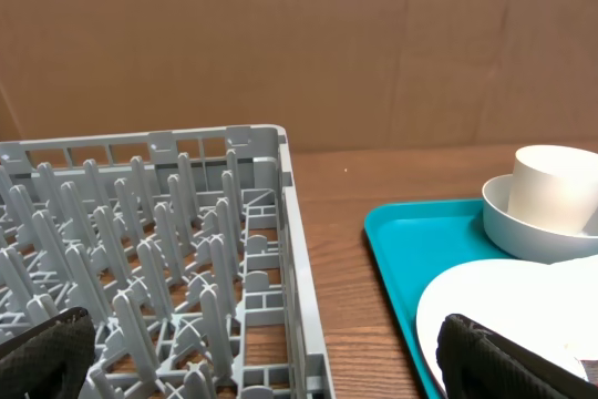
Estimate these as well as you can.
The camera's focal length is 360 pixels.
What is the depth gap between the gripper fingertips and the white bowl at pixel <531, 243>, along the approach direction only?
=> 0.202m
If the hand keeps moving straight where it points, how far until the fingertips are level with the cup at pixel <566, 176>?
=> 0.214m
left/right distance from the fingertips to the white bowl at pixel <531, 243>
=> 0.238m right
Tell me whether the cup at pixel <566, 176> is left or right of the end effector.
=> Right
